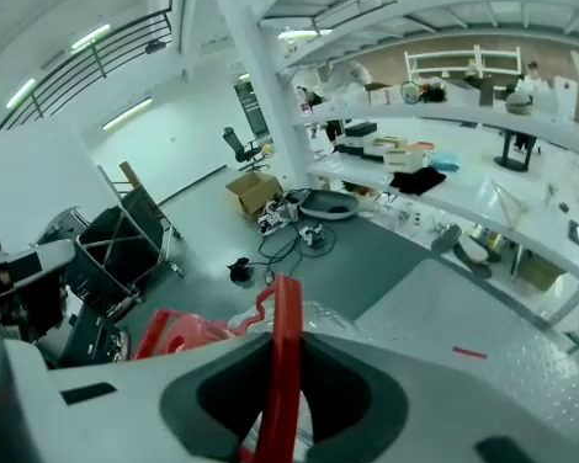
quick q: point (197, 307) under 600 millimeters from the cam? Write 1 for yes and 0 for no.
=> 0
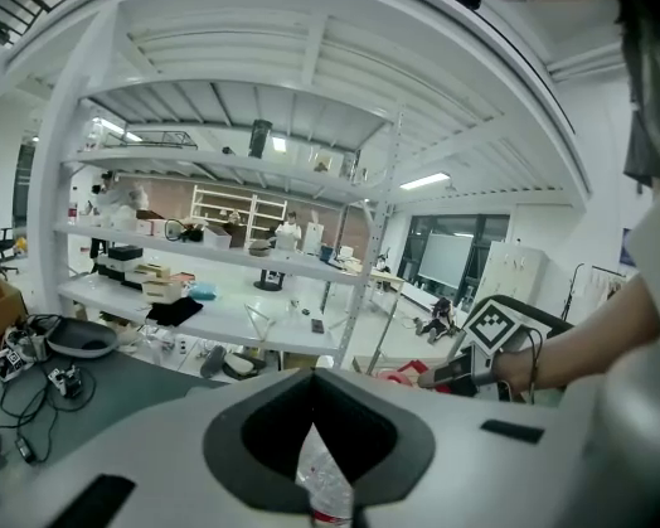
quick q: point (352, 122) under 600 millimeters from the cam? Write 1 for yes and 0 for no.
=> 0
